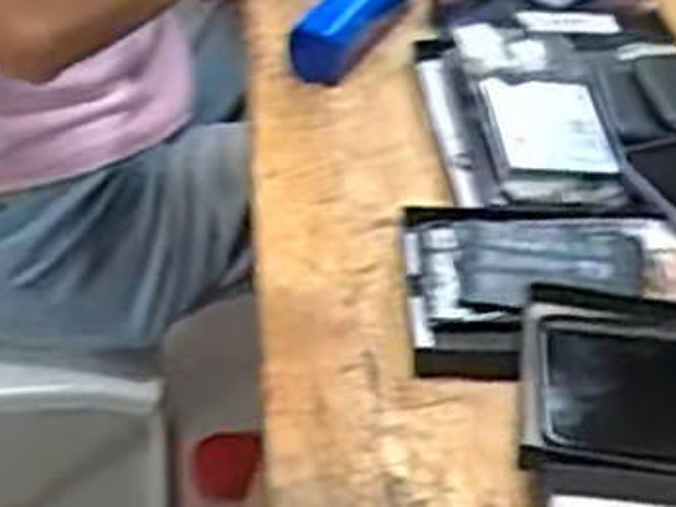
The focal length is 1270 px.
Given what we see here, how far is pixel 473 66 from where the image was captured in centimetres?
71.3

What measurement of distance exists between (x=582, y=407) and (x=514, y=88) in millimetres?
248

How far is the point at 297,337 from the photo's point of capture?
1.868ft

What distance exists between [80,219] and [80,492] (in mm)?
501

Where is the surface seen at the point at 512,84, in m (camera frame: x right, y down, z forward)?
(0.098, -0.095, 0.702)

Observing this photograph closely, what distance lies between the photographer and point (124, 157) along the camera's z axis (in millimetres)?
895

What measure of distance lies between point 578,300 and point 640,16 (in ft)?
1.061

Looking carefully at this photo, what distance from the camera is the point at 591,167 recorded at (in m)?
0.652

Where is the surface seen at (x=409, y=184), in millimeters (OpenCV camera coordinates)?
(37, -36, 660)

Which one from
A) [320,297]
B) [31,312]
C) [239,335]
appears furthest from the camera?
[239,335]

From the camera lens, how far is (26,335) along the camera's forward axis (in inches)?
36.48

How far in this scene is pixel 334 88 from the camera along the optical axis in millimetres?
730

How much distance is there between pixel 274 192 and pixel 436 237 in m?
0.091

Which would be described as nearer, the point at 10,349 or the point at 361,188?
the point at 361,188

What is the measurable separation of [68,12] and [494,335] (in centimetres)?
30.4

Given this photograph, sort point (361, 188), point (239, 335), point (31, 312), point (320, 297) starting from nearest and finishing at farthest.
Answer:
1. point (320, 297)
2. point (361, 188)
3. point (31, 312)
4. point (239, 335)

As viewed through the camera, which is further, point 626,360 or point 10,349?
point 10,349

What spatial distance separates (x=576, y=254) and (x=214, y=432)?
0.856 m

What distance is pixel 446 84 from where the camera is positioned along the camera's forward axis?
0.724m

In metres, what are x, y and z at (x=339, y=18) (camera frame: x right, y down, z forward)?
(0.001, -0.135, 0.725)

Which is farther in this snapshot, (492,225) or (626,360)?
(492,225)

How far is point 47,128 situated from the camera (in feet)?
2.795

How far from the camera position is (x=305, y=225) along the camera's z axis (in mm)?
630
